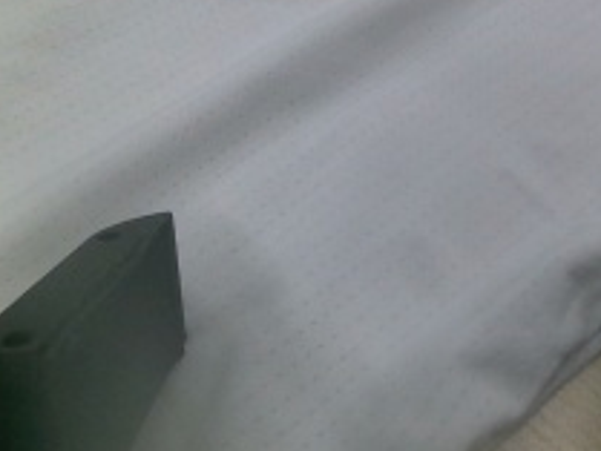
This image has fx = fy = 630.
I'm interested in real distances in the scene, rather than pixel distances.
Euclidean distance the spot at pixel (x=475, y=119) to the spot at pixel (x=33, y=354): 4.0 inches.
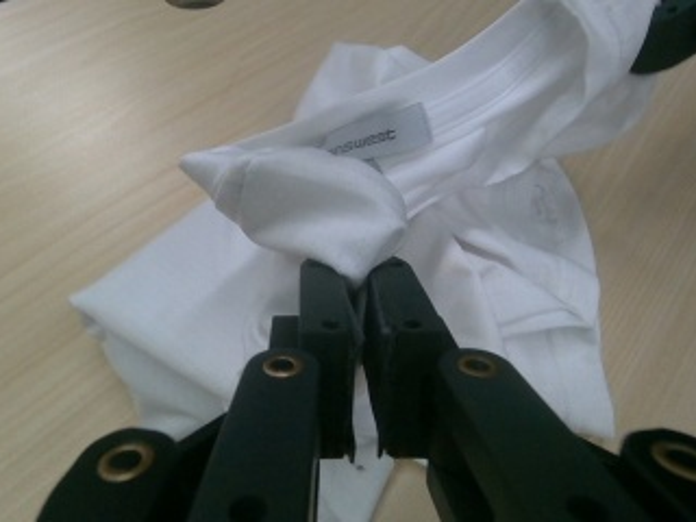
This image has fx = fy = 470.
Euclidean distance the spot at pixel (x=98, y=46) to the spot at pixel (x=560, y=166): 11.8 inches.
